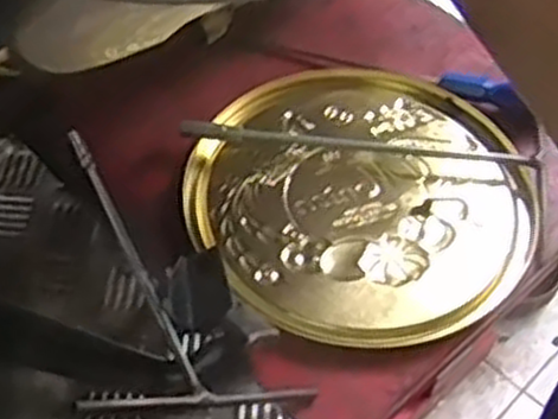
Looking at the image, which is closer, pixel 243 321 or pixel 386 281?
pixel 243 321

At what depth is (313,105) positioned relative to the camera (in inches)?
28.55

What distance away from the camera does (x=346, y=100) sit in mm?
734

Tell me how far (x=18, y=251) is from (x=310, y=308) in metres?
0.21

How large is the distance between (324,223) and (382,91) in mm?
147

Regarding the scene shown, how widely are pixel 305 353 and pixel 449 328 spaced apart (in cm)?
9.9

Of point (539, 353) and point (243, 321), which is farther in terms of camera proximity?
point (539, 353)

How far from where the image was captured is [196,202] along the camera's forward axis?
2.185ft

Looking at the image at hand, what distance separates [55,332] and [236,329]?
4.42 inches

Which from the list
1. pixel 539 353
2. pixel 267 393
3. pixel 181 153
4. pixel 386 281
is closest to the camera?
pixel 267 393

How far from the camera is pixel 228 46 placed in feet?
2.58

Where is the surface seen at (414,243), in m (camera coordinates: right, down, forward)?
(0.097, 0.025, 0.640)

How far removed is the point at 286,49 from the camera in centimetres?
81.6

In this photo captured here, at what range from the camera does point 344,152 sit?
0.68 meters

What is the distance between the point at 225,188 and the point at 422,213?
0.491 feet

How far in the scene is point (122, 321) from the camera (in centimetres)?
60.0

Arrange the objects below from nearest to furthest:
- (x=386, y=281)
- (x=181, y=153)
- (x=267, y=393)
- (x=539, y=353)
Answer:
(x=267, y=393), (x=386, y=281), (x=181, y=153), (x=539, y=353)

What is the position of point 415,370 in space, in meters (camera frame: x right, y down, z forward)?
(0.089, 0.105, 0.584)

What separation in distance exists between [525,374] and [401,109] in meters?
0.50

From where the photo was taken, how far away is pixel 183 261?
60.5 cm

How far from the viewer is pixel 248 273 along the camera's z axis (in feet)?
2.04

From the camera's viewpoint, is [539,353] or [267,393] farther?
[539,353]

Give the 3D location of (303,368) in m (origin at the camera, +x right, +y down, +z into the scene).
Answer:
(0.016, 0.104, 0.585)
